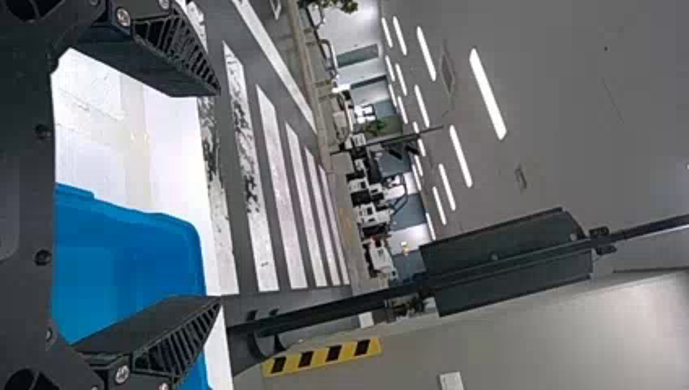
### Where along the depth axis is point 116,220, counting from the camera? Give it in cm. Round it.
Along the camera's viewing axis, point 116,220 is 35 centimetres out.

### What distance is point 335,285 from the camera at? Give it in cm. Round it.
The depth at point 335,285 is 522 centimetres.

### Find the distance between point 299,293 and the camera. Give it in cm. Round it.
In camera coordinates, point 299,293 has a depth of 349 centimetres.

### Which of point 415,333 and point 363,166 is at the front, depth-wise?
Measured from the camera, the closer of point 415,333 and point 363,166 is point 415,333.

### What's the straight distance from point 332,213 over to point 335,285? Give it in cm. Round it.
The distance of point 332,213 from point 335,285 is about 160 centimetres.

### Please compare point 332,213 and point 255,366 and say which is nearer to the camera.
Between point 332,213 and point 255,366, the one more in the foreground is point 255,366.

### Q: distance between point 299,293 and point 116,220? Give it in cm. Round it.
Taking depth into account, point 299,293 and point 116,220 are 330 centimetres apart.

